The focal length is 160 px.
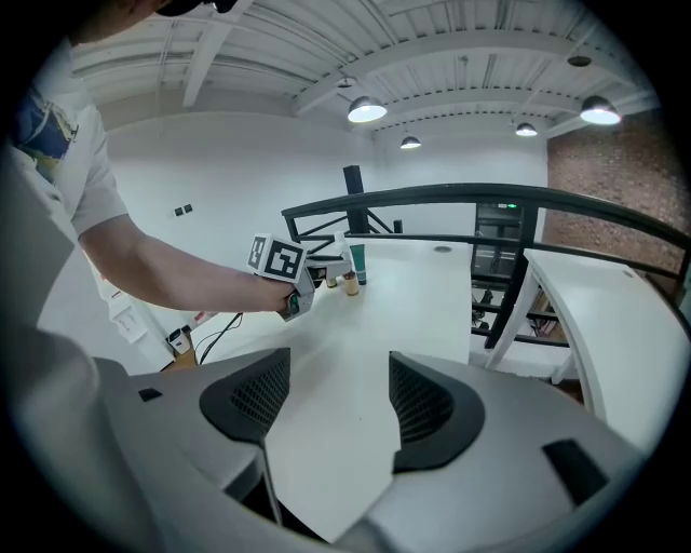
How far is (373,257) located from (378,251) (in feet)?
0.216

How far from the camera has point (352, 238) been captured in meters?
0.893

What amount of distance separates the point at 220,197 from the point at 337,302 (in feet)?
7.900

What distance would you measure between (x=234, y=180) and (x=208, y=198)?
44.8cm

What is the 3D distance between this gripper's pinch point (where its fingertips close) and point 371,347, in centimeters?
18.2

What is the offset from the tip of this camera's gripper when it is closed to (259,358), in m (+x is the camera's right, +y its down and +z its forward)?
(-0.037, -0.006, -0.031)

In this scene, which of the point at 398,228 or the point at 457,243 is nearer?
the point at 457,243

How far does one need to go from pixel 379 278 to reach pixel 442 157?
5656mm

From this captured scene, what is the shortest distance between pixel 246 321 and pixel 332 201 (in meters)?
0.751

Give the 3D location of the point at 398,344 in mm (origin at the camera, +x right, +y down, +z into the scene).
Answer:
(96, 124, 252)

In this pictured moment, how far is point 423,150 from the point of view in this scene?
4.070m

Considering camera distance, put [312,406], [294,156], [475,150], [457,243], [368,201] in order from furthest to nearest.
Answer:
[475,150] > [294,156] > [368,201] > [457,243] > [312,406]

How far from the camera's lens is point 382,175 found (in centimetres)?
514.0

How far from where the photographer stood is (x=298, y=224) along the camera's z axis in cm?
283.1

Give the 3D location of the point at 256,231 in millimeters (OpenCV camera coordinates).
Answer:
(-1313, -594, 2307)

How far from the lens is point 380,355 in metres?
0.241

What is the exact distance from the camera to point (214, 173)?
165.3 cm

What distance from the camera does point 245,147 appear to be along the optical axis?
6.147ft

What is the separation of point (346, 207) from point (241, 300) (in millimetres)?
776

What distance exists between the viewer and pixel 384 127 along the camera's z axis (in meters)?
4.311

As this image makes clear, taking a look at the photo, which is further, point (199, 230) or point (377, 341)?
point (199, 230)

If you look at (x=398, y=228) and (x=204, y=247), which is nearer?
(x=204, y=247)

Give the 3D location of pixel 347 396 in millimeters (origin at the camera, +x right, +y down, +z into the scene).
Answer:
(7, 174, 190)

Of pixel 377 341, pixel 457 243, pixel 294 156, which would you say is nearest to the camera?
pixel 377 341

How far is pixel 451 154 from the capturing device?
12.074 ft

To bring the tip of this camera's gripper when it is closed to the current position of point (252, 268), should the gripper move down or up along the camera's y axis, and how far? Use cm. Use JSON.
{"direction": "up", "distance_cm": 5.6}

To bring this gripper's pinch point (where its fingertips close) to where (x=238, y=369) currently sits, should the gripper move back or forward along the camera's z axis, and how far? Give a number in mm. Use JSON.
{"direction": "back", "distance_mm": 46}
